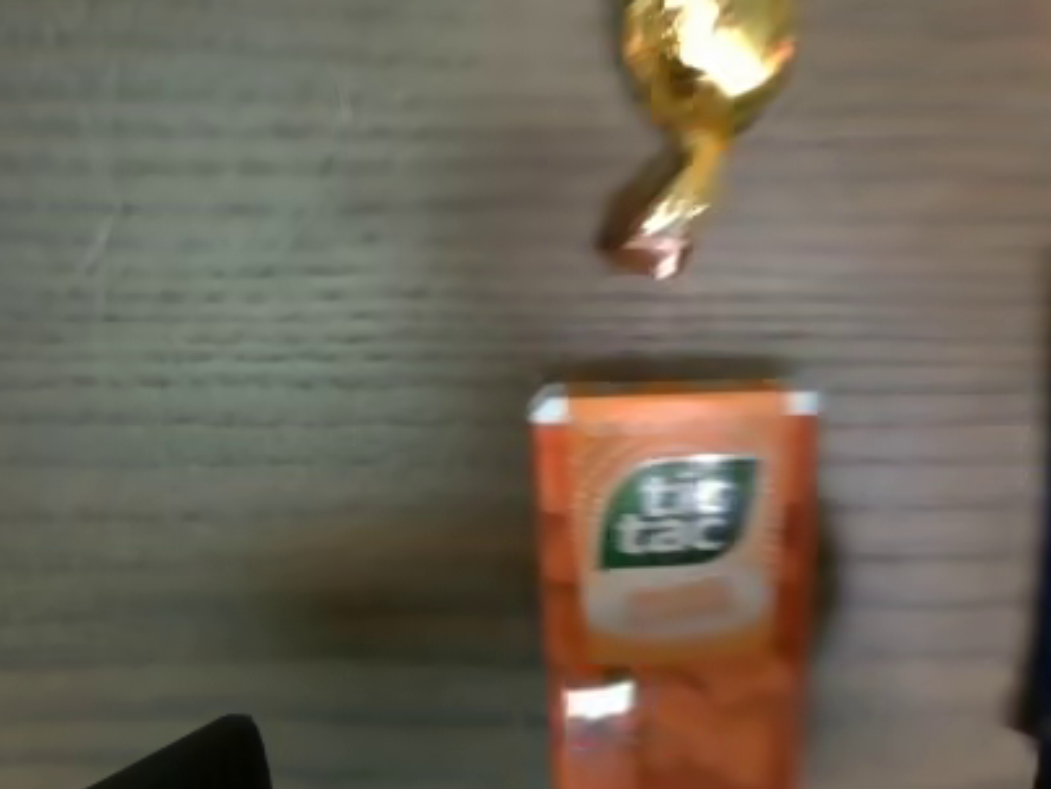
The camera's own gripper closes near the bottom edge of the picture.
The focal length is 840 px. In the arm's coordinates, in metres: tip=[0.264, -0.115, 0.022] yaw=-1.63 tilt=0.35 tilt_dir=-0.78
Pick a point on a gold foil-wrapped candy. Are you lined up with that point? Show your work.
Gold foil-wrapped candy: pixel (691, 76)
Going straight down, the gripper lands at: (616, 720)
Error right in the picture ≈ 0.010 m
Error up in the picture ≈ 0.081 m
Picture right, in the arm's axes = (cos(yaw), sin(yaw)) = (cos(-1.63), sin(-1.63)) = (-0.059, -0.998)
Picture up, in the arm's axes = (-sin(yaw), cos(yaw)) = (0.998, -0.059)
Move = error right * picture right + error up * picture up = 0.010 * (-0.059, -0.998) + 0.081 * (0.998, -0.059) = (0.080, -0.015) m
New position = tip + move = (0.264, -0.115) + (0.080, -0.015) = (0.344, -0.130) m
Distance to move = sqrt(0.080^2 + (-0.015)^2) = 0.081 m
Lined up (within 0.02 m)? 0.081 >= 0.02, so no
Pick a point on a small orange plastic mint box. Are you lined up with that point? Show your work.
Small orange plastic mint box: pixel (673, 598)
Going straight down, the gripper lands at: (616, 720)
Error right in the picture ≈ 0.007 m
Error up in the picture ≈ 0.017 m
Picture right, in the arm's axes = (cos(yaw), sin(yaw)) = (cos(-1.63), sin(-1.63)) = (-0.059, -0.998)
Picture up, in the arm's axes = (-sin(yaw), cos(yaw)) = (0.998, -0.059)
Move = error right * picture right + error up * picture up = 0.007 * (-0.059, -0.998) + 0.017 * (0.998, -0.059) = (0.017, -0.008) m
New position = tip + move = (0.264, -0.115) + (0.017, -0.008) = (0.281, -0.123) m
Distance to move = sqrt(0.017^2 + (-0.008)^2) = 0.019 m
Lined up (within 0.02 m)? 0.019 < 0.02, so yes
